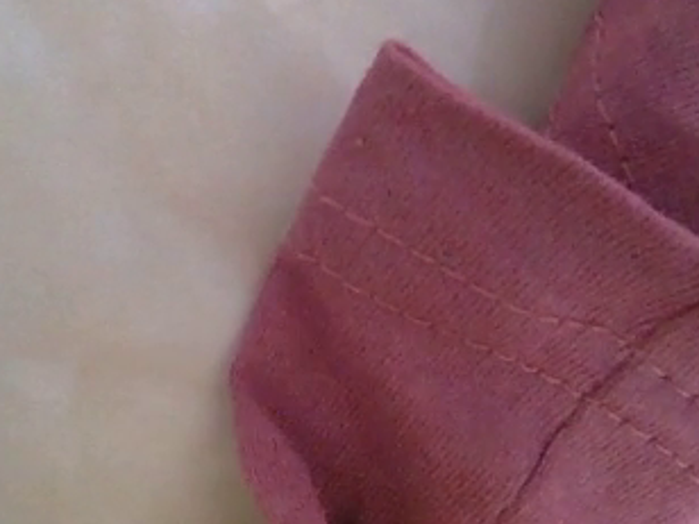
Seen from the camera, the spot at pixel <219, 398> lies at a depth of 8.7 cm.
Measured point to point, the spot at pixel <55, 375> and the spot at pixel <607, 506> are 5.2 cm apart.
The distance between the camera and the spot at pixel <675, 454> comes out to 8.0 cm.
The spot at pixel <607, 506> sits 8.2 cm from the camera.
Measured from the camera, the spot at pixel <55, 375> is 8.1 cm away.
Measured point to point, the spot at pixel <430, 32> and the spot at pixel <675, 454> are 4.5 cm apart.
